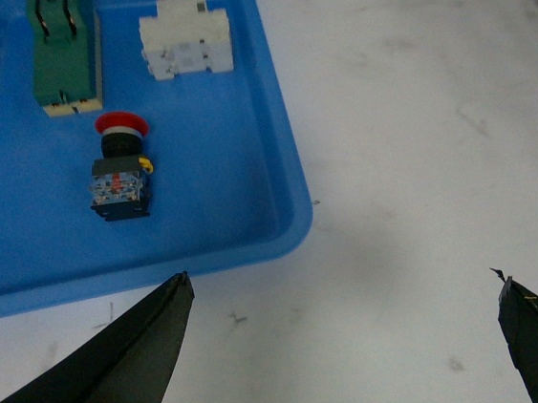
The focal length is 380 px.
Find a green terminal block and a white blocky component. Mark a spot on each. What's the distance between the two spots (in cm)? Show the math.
Green terminal block: pixel (66, 53), depth ≈ 31.4 cm
White blocky component: pixel (186, 38), depth ≈ 32.3 cm
Gap in the image plane ≈ 9.9 cm
Depth gap = 32.3 - 31.4 = 0.9 cm
Straight-line distance = sqrt(gap in the image plane^2 + depth gap^2) = sqrt(9.9^2 + 0.9^2) = 9.9 cm
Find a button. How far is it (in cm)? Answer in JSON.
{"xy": [119, 167], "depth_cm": 26.9}
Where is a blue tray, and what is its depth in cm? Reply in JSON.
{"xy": [287, 181], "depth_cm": 27.9}
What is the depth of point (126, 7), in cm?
38.2
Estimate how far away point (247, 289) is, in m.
0.272
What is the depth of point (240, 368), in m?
0.249
